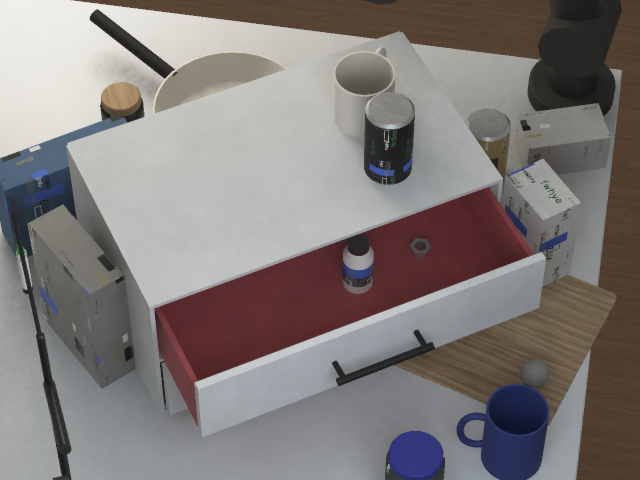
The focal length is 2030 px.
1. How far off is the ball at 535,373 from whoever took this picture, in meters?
around 2.83 metres
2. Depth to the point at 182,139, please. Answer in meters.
around 2.82 metres
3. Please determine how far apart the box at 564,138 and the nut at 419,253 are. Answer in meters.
around 0.37 metres
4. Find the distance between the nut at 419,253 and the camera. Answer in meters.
around 2.83 metres
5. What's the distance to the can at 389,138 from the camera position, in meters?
around 2.69 metres
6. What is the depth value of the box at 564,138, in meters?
around 3.06 metres
